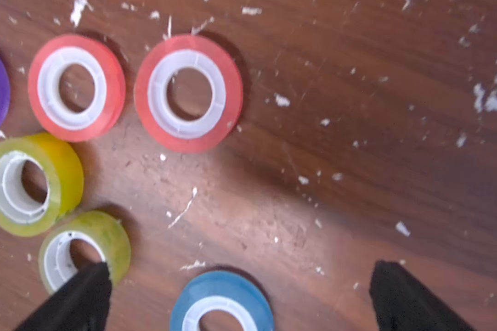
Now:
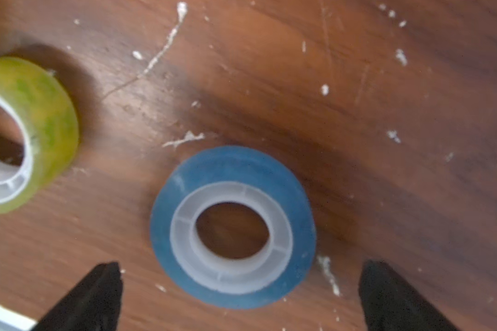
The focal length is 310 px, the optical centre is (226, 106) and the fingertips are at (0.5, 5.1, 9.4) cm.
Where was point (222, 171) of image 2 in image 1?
[215, 288]
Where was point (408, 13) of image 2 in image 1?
[318, 199]
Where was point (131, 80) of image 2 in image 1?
[164, 228]
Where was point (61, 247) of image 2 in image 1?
out of view
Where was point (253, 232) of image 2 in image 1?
out of view
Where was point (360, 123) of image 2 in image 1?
[299, 262]
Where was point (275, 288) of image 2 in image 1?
out of view
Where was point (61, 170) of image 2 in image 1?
[117, 281]
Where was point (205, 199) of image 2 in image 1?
[204, 307]
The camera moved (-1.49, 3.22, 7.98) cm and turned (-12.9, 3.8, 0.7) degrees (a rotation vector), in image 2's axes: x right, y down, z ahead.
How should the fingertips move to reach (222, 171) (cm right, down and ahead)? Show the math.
Match in image 1: (215, 288)
Lens distortion: small, but non-square pixels can throw off triangulation
Depth by eye: about 9.8 cm
Right of the camera: about -0.1 cm
Down from the camera: about 1.9 cm
Offset = (right, down, depth) - fingertips = (-0.1, 1.9, 9.8) - (0.5, 5.1, 9.4) = (-0.6, -3.2, 0.4) cm
Would closing now pinch that exact spot? no
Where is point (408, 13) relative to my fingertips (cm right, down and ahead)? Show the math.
Match in image 1: (318, 199)
Lens distortion: small
With the camera's turn undone = (318, 199) rotated by (12.9, -3.8, -0.7) degrees = (293, 125)
Disparity in x = 293 - 408 = -115 px
Pixels from centre = 293 - 226 = 67 px
Depth = (focal length * move right - pixels from centre * move ahead) / disparity = (310 * (-1.49) - 67 * 7.98) / (-115) = (-461.9 - 534.66) / (-115) = -996.56 / (-115) = 8.7 cm
Right of the camera = (x - centre x) * depth / focal length = (408 - 226) * 8.7 / 310 = 5.1 cm
Down from the camera = (y - centre y) * depth / focal length = (13 - 106) * 8.7 / 310 = -2.6 cm
Offset = (right, down, depth) - fingertips = (5.1, -2.6, 8.7) - (0.5, 5.1, 9.4) = (4.6, -7.7, -0.7) cm
Would closing now pinch that exact spot? no
